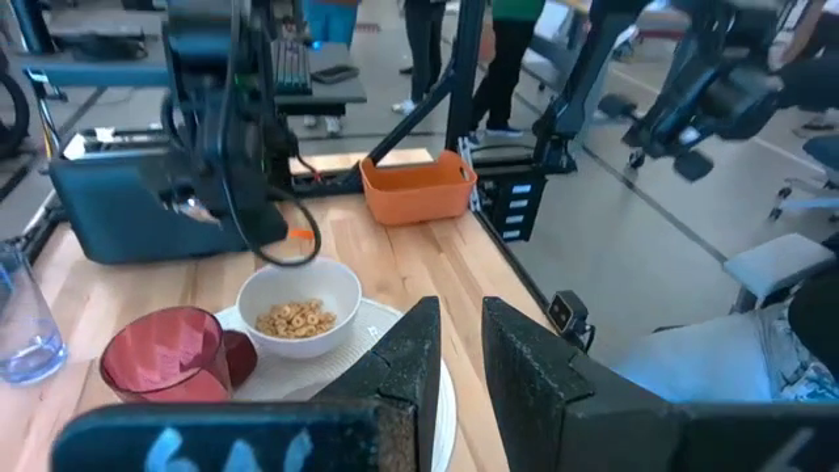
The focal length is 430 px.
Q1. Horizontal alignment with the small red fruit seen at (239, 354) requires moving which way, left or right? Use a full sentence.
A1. To line up with the small red fruit seen at (239, 354), the gripper must shift left.

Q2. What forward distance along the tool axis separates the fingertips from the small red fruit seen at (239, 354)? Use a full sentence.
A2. In the gripper's forward direction, the gap from the tips to the small red fruit seen at (239, 354) measures 0.311 m.

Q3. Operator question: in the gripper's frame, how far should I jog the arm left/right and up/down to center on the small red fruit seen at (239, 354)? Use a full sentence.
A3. To center the small red fruit seen at (239, 354) on the tool axis, the gripper moves 0.221 m left and 0.232 m down.

